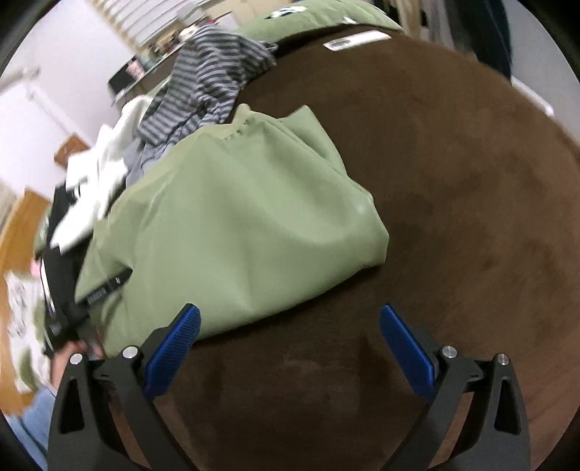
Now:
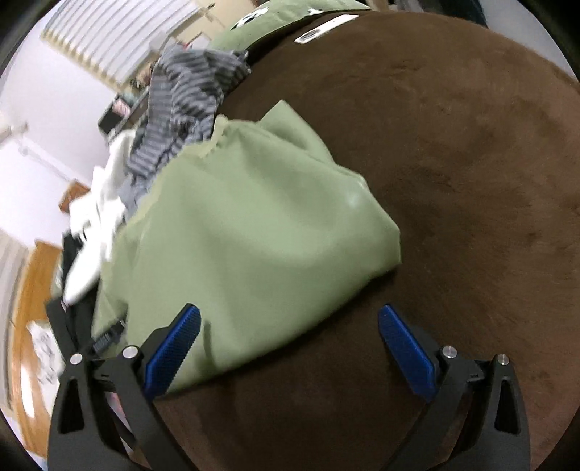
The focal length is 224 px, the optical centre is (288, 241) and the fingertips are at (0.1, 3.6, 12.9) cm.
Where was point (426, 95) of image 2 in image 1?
[433, 131]
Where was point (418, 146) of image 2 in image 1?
[416, 175]
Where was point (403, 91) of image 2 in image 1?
[414, 124]
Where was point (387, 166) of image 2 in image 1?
[388, 186]
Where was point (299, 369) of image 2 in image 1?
[294, 340]
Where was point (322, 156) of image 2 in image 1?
[338, 168]
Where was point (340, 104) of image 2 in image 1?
[359, 122]
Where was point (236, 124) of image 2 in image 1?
[261, 118]
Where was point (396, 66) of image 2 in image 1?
[413, 98]
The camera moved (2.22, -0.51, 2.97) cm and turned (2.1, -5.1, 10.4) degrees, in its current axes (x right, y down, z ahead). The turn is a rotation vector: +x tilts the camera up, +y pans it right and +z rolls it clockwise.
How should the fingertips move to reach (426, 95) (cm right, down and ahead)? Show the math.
In image 1: (433, 131)
Lens distortion: too large to triangulate
Depth by eye ≈ 13.9 cm
Right of the camera ≈ 12.4 cm
Down from the camera ≈ -13.1 cm
Offset = (right, down, depth) - fingertips = (12.4, -13.1, 13.9) - (0.1, 3.6, 12.9) = (12.3, -16.7, 1.0) cm
Between the fingers? no
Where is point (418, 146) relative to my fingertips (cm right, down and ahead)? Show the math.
In image 1: (416, 175)
Lens distortion: too large to triangulate
Depth by eye ≈ 12.9 cm
Right of the camera ≈ 9.2 cm
Down from the camera ≈ -6.7 cm
Offset = (right, down, depth) - fingertips = (9.2, -6.7, 12.9) - (0.1, 3.6, 12.9) = (9.1, -10.3, 0.0) cm
Between the fingers? no
